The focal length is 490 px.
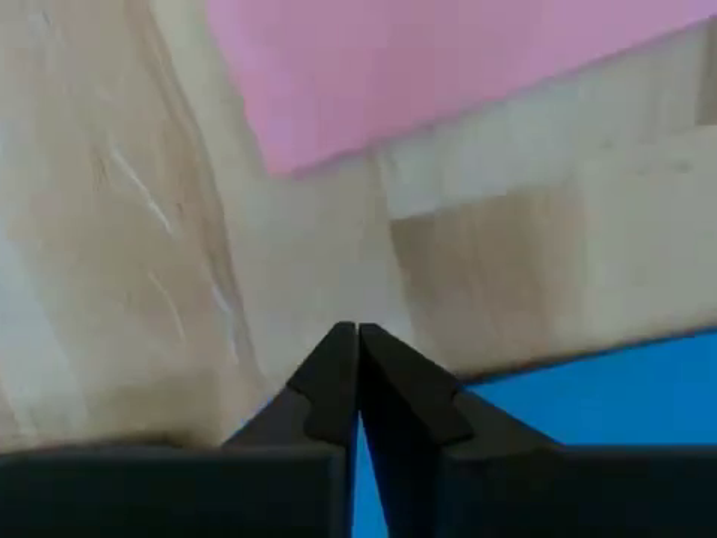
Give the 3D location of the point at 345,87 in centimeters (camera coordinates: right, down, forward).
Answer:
(-0.3, -4.1, 10.9)

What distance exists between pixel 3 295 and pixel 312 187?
8.5cm

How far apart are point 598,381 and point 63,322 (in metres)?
0.143

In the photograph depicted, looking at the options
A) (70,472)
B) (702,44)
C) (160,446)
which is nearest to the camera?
(70,472)

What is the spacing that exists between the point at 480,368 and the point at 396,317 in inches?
1.06

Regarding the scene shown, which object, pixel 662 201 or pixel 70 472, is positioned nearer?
pixel 70 472

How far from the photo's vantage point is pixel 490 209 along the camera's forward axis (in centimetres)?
12.0

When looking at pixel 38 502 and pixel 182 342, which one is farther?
pixel 182 342

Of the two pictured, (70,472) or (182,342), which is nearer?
(70,472)

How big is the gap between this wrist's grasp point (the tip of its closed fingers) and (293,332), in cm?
2.4

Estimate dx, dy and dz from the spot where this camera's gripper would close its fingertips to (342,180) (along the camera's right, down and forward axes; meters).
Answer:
(-0.004, -0.040, 0.006)

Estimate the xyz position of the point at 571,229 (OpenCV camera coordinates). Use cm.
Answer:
(5.1, -1.0, 12.3)

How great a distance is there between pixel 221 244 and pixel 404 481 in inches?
2.83

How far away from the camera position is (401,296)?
125 mm

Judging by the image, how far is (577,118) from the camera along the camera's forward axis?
11.5cm

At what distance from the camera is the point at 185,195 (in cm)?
11.4

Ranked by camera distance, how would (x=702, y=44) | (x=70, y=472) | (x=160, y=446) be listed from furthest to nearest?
(x=160, y=446) > (x=702, y=44) > (x=70, y=472)

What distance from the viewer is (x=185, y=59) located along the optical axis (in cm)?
10.5

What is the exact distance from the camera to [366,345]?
9.1 cm

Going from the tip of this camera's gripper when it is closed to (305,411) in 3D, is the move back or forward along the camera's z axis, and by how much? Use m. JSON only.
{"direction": "back", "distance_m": 0.044}

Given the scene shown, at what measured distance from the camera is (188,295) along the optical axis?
0.399 feet

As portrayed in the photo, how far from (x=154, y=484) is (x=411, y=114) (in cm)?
9.7

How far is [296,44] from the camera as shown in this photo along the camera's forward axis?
106 millimetres

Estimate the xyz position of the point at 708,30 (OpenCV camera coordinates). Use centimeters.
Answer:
(7.5, -5.1, 11.1)

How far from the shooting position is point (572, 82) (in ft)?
0.369

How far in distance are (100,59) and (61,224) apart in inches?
1.60

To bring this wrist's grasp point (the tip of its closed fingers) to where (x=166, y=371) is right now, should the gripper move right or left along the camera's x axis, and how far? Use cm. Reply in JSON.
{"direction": "left", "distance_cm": 5.2}
